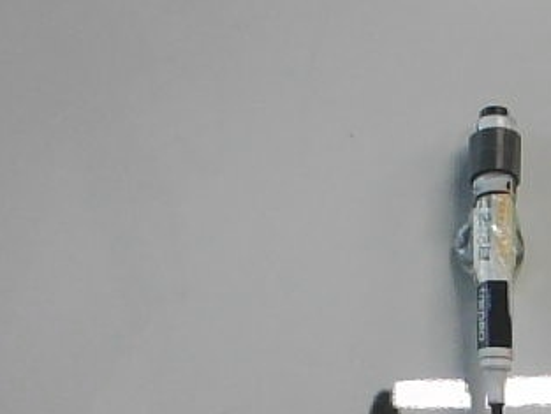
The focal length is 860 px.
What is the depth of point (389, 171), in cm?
39.3
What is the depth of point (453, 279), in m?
0.385
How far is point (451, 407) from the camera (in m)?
0.375
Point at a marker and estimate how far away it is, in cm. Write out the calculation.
Position in the image: (495, 141)
Edge pixels: (472, 265), (516, 265)
Apparent size = 516 - 472 = 44 px
True size ≈ 1.9 cm
Depth = focal length * true size / apparent size = 860 * 1.9 / 44 = 37.1 cm
